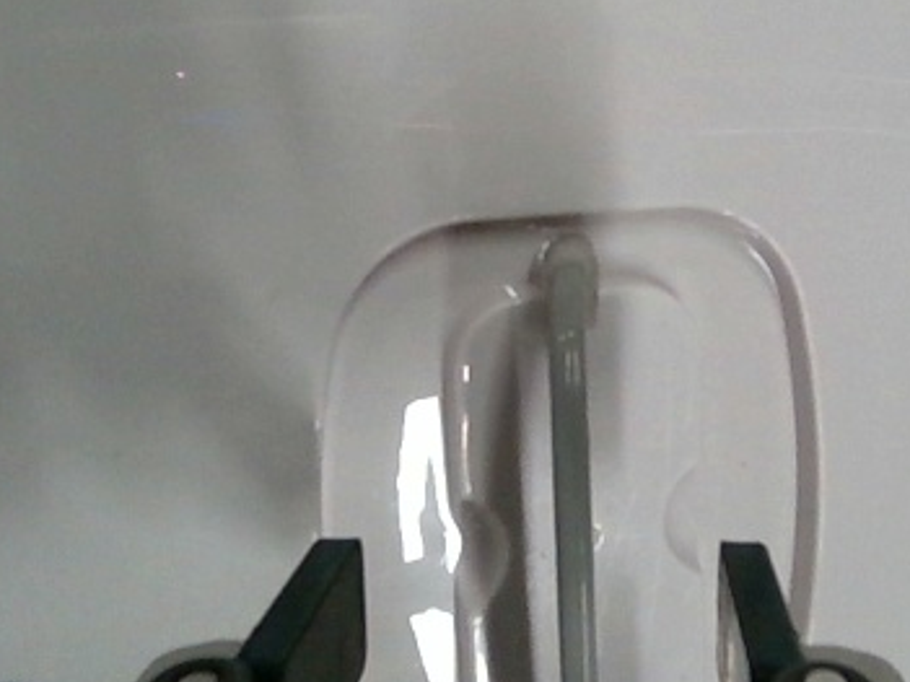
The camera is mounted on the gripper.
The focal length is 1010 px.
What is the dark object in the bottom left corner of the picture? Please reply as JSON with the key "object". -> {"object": "gripper finger"}
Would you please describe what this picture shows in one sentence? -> A gripper's two dark fingers are positioned on either side of a thin grey bar set in a rounded recess on a glossy, pale surface.
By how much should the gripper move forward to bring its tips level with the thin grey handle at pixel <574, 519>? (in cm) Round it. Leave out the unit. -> 2
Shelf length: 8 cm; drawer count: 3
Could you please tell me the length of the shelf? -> The shelf is 8 cm long.
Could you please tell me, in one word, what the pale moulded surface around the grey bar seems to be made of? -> Plastic
